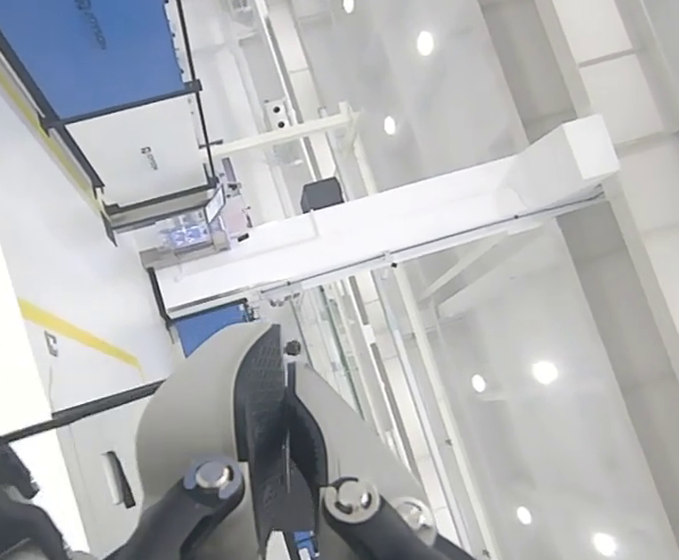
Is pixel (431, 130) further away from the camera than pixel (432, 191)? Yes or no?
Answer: yes
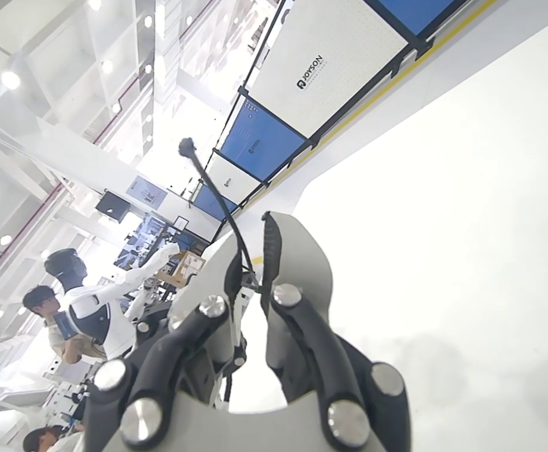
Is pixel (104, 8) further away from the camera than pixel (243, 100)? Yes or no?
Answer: yes
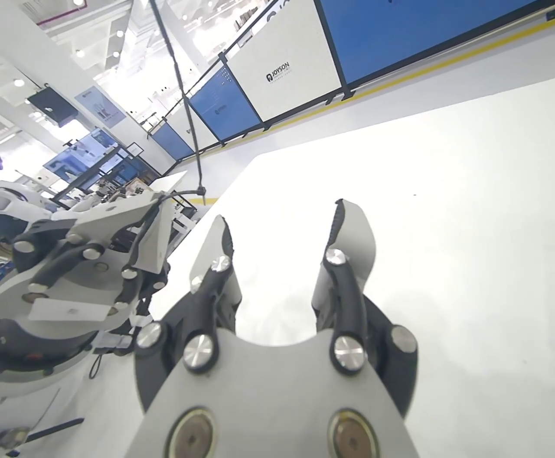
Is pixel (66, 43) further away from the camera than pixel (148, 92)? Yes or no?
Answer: no
